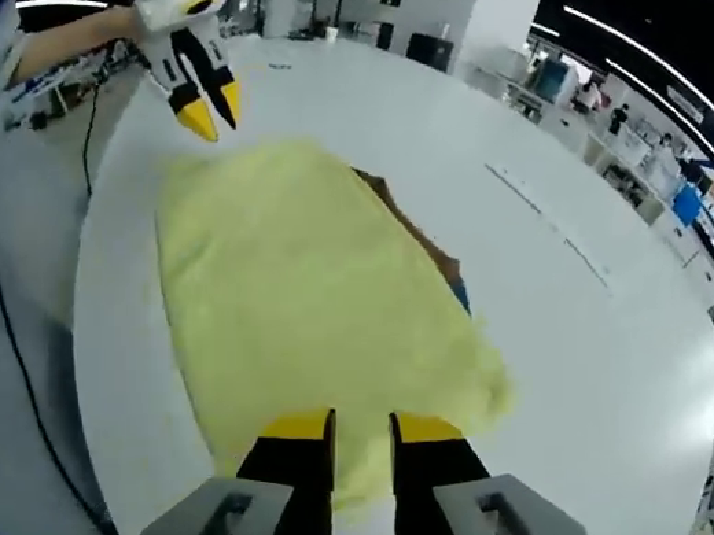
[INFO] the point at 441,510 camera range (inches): 1.8
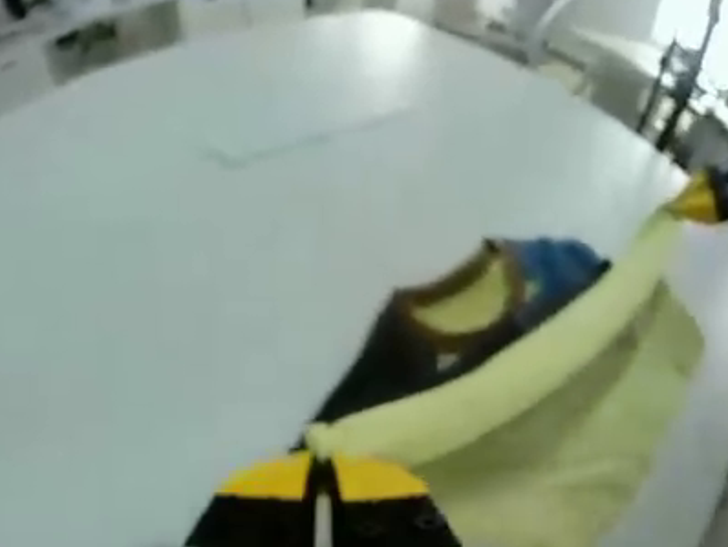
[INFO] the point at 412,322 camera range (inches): 10.4
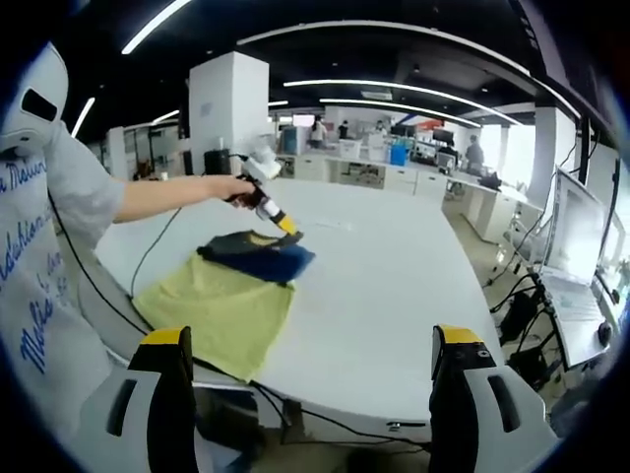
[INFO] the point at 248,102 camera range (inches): 108.3
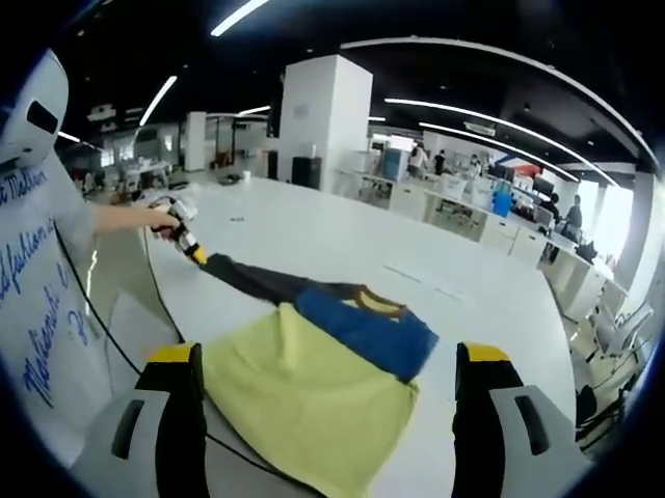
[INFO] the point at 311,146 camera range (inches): 114.2
